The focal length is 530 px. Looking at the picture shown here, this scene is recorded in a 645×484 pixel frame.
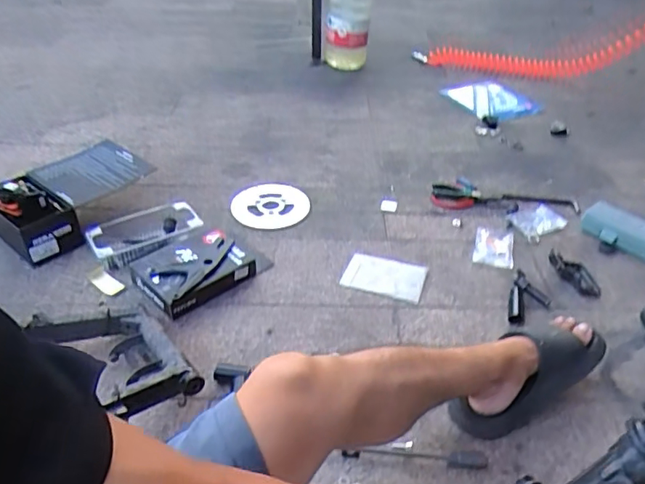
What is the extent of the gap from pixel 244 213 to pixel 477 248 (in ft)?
1.63

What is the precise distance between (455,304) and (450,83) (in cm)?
127.6

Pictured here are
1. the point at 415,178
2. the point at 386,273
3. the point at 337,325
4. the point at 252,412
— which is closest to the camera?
the point at 252,412

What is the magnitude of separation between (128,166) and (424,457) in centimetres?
78.2

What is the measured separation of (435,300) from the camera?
0.96 m

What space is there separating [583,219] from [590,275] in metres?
0.18

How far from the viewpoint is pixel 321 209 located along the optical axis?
119.1 cm

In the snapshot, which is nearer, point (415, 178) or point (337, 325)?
point (337, 325)

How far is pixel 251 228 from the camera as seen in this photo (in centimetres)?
111.0

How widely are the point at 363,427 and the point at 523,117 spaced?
4.544 ft

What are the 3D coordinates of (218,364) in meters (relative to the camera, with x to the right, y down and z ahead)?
(-0.156, 0.185, 0.817)

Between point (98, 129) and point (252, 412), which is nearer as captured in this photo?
point (252, 412)

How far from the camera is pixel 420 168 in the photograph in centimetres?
132.6

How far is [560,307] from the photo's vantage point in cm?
96.2

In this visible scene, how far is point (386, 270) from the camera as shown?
101.9cm

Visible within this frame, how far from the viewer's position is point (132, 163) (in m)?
1.09

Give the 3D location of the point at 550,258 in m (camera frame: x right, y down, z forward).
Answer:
(0.453, 0.032, 1.042)

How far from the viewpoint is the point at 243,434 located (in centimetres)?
48.1

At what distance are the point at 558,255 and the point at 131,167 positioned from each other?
0.87 meters

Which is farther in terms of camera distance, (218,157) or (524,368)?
(218,157)

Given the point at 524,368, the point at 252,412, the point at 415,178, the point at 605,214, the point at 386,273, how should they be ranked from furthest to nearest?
the point at 415,178 → the point at 605,214 → the point at 386,273 → the point at 524,368 → the point at 252,412

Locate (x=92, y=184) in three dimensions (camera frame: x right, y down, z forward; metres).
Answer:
(-0.462, -0.115, 1.100)

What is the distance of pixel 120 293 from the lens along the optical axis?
37.57 inches
